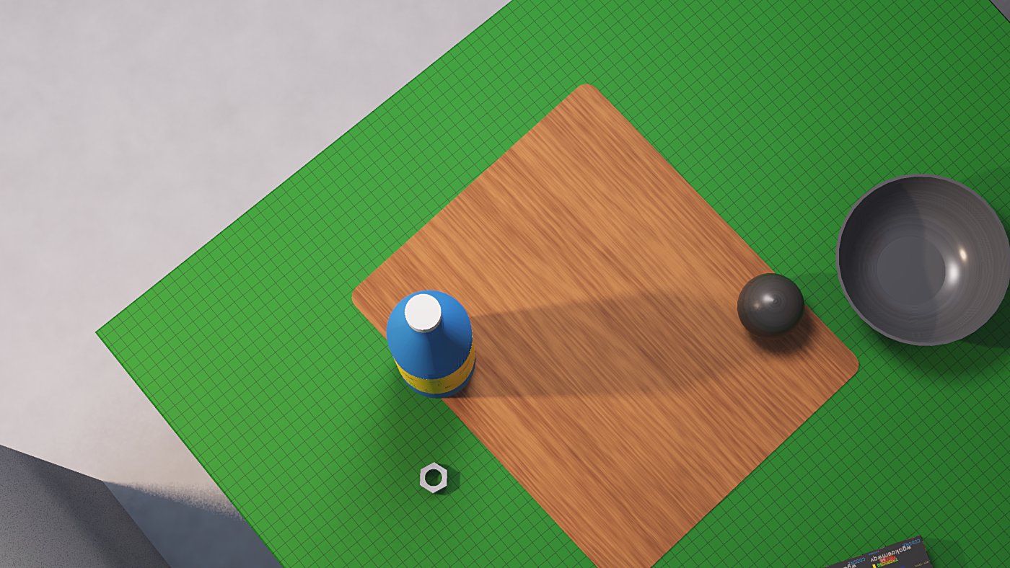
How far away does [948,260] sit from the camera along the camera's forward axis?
1.954 metres

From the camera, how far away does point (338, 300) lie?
195.6cm

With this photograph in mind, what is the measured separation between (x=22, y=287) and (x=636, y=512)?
1.100 metres

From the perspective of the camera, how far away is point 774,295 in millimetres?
1887

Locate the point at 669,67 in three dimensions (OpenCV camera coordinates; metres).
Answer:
(0.165, -0.219, 1.995)

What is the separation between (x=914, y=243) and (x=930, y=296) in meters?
0.055

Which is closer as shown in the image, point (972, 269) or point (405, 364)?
point (405, 364)

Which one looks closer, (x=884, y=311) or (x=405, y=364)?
(x=405, y=364)

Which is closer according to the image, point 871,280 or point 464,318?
point 464,318

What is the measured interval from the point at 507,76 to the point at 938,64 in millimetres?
434

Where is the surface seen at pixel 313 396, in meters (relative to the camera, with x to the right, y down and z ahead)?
(-0.188, 0.111, 1.939)

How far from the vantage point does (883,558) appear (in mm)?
1883

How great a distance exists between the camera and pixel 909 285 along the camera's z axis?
1951 millimetres

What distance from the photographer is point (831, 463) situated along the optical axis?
75.81 inches

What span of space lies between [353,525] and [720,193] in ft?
1.604

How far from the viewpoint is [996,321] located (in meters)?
1.949

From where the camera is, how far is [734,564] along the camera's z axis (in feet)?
6.264
